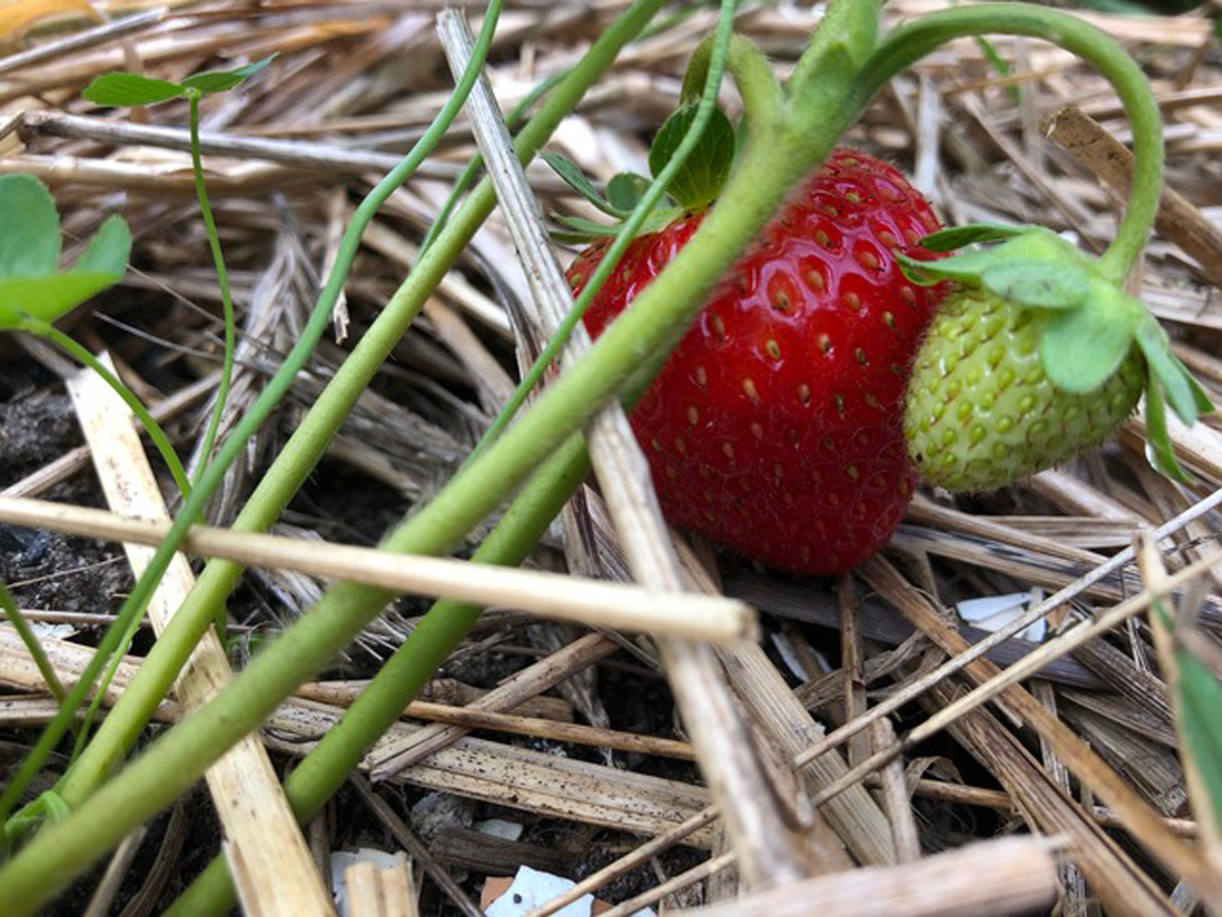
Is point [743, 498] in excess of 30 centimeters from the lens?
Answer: no
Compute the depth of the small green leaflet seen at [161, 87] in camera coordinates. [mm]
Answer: 174 millimeters
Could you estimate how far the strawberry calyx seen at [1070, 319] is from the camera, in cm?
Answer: 15.6 centimeters
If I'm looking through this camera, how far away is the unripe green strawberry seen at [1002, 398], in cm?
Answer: 16.0 centimeters
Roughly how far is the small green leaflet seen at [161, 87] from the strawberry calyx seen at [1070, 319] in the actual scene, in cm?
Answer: 8.8 centimeters
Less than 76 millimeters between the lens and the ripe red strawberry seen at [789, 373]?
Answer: no
